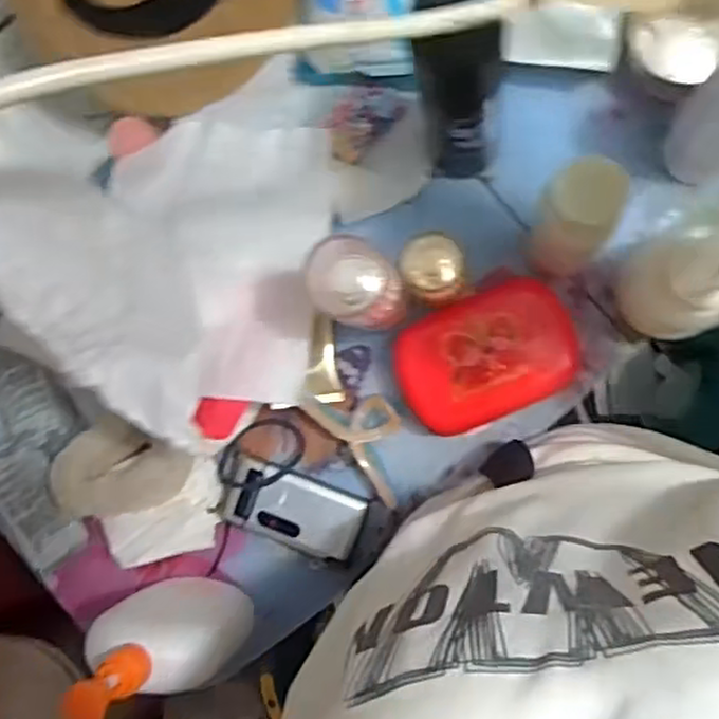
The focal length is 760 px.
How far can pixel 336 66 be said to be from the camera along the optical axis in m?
0.539

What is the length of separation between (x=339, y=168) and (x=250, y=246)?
0.089m

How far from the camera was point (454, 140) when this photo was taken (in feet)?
1.547

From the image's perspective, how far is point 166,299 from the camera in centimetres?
49.3

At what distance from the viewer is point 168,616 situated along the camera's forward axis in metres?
0.519

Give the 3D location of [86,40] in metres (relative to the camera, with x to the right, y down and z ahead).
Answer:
(-0.162, -0.191, 0.473)

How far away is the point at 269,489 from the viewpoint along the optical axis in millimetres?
555

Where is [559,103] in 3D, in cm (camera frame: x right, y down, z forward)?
(14.8, -18.5, 54.8)

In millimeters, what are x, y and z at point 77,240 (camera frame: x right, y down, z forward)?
(-124, -52, 349)

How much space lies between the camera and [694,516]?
340 mm

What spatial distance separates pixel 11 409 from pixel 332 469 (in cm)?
25.5

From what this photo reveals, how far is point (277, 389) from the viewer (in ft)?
1.613

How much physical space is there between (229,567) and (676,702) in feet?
1.387

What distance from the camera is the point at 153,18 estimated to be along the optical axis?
571 mm

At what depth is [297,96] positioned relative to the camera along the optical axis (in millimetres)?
554
